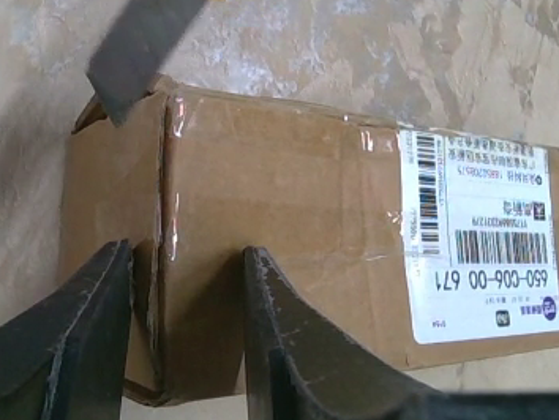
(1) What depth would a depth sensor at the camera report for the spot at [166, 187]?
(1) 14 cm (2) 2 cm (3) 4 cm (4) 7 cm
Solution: 1
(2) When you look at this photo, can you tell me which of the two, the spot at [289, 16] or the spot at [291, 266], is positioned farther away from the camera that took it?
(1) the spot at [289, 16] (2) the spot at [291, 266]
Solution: 1
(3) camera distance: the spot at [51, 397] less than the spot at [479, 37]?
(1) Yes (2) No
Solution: 1
